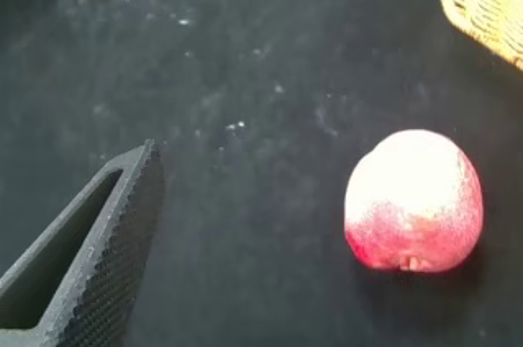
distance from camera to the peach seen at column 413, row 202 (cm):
24.0
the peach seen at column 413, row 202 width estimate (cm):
6.5
